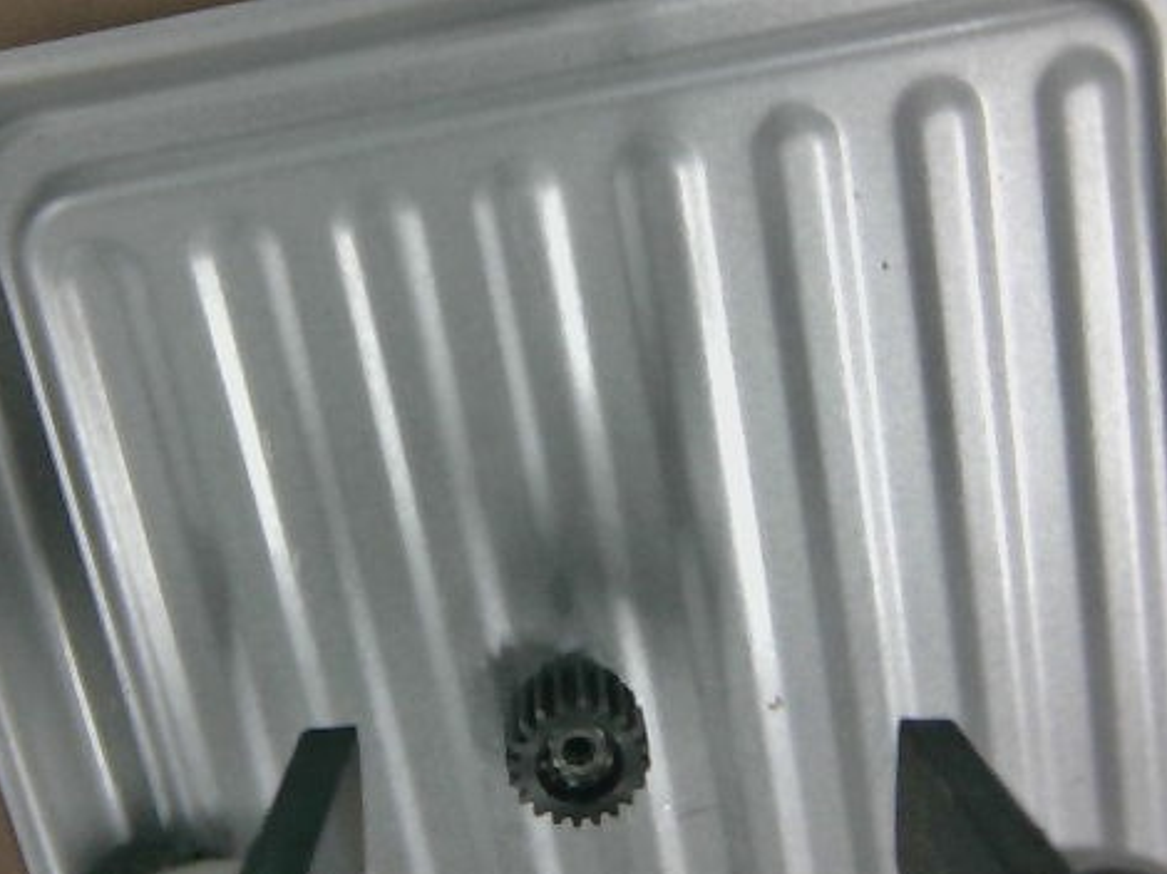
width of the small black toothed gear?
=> 0.023 metres.
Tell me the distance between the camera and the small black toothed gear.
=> 0.170 metres.
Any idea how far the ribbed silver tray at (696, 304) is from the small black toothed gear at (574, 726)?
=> 0.065 metres.
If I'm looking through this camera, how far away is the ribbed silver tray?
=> 0.168 metres.
